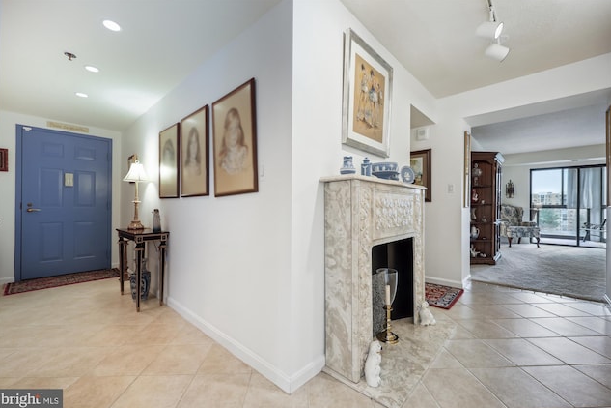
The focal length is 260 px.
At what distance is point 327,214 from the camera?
69.3 inches

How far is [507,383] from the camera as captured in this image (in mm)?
1583

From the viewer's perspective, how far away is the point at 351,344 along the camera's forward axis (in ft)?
5.22

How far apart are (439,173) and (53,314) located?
468 cm

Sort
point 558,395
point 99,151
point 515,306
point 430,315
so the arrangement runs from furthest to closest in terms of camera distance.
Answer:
point 99,151, point 515,306, point 430,315, point 558,395

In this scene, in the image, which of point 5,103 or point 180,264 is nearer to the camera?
point 180,264

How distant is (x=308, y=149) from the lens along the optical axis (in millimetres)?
1682

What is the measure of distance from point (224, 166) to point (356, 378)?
1.72 metres

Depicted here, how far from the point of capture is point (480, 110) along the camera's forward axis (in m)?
3.30

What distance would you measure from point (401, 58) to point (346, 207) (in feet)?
6.29

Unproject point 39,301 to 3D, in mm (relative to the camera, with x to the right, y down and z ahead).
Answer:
(-2990, 1088, 2963)

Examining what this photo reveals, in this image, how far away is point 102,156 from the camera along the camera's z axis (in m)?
4.42

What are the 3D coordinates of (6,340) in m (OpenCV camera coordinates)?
(-2.36, 1.08, 2.08)

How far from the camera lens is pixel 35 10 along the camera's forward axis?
182cm

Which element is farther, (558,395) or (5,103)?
(5,103)

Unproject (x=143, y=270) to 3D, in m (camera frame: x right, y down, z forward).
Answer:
(-1.80, 0.73, 2.93)

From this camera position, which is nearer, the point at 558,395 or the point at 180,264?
the point at 558,395

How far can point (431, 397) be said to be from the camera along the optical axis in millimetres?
1459

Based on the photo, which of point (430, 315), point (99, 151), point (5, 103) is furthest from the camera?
point (99, 151)

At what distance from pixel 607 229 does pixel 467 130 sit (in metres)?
1.82

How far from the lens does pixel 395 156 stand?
8.83ft

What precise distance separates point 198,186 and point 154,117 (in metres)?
1.56

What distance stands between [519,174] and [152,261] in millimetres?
9327
